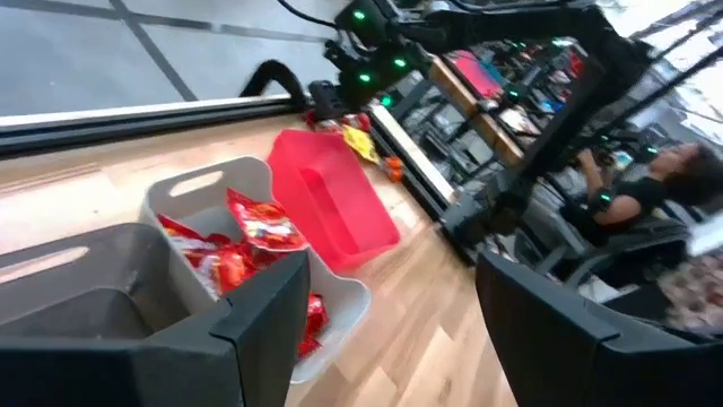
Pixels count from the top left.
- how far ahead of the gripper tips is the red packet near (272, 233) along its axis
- 225 mm
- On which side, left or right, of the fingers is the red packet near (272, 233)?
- Left
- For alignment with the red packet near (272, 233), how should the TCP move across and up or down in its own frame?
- Left by 98 mm, down by 89 mm
